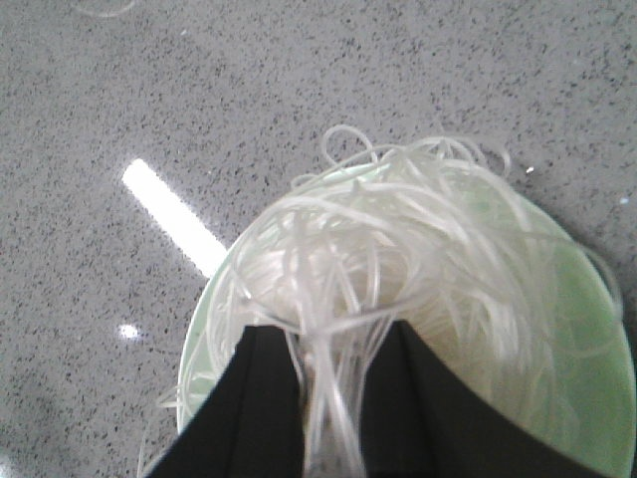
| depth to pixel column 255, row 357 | 0.096 m |
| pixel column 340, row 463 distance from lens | 0.102 m |
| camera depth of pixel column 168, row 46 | 0.361 m |
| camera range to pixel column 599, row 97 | 0.211 m |
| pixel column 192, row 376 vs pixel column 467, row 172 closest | pixel column 467, row 172 |
